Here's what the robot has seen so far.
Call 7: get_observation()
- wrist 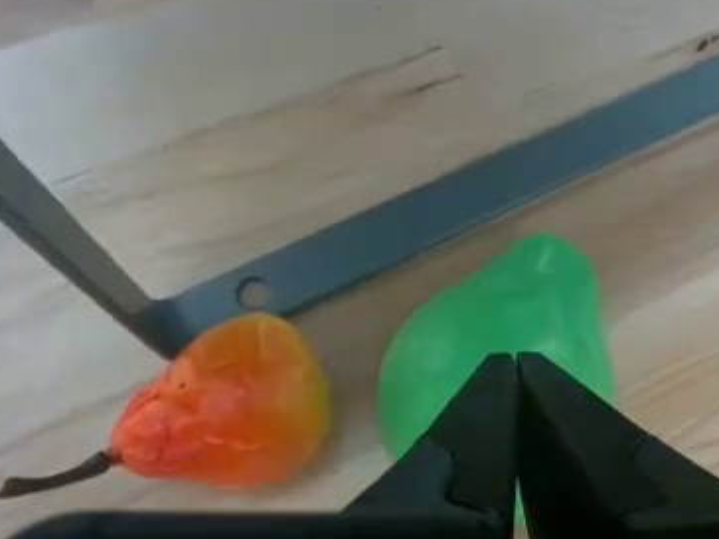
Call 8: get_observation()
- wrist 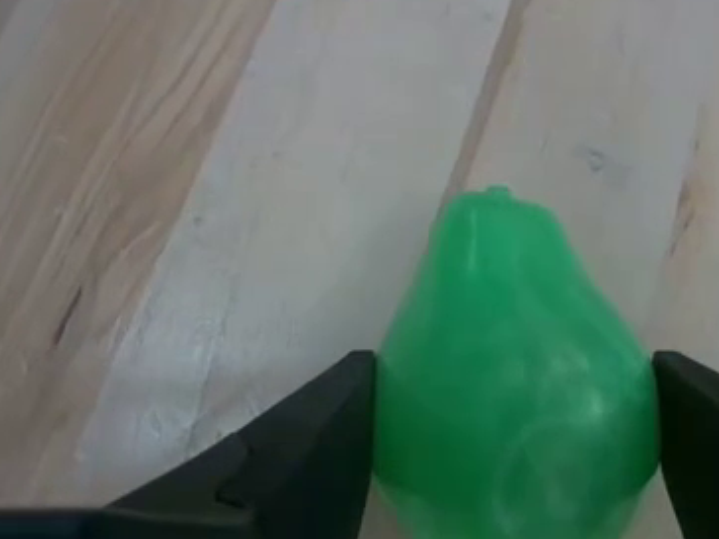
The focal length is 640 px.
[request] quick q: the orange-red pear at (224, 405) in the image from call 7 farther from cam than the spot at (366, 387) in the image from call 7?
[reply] no
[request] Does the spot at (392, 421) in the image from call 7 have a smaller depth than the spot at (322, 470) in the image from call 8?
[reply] no
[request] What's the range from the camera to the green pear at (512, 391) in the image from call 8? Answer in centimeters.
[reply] 8.5cm
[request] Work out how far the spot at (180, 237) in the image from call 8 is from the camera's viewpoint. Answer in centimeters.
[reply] 10.5cm
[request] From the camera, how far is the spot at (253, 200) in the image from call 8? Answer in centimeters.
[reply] 10.6cm
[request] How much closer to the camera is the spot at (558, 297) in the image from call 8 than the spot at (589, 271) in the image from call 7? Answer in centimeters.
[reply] 4.9cm
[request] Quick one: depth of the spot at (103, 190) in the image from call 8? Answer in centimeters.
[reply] 10.7cm
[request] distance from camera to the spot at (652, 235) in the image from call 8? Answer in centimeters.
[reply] 10.1cm
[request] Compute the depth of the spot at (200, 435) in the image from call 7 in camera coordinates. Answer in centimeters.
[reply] 11.0cm
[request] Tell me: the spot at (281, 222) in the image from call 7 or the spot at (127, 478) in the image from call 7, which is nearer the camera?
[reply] the spot at (127, 478) in the image from call 7
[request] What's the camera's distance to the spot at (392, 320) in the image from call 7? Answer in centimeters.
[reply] 14.0cm
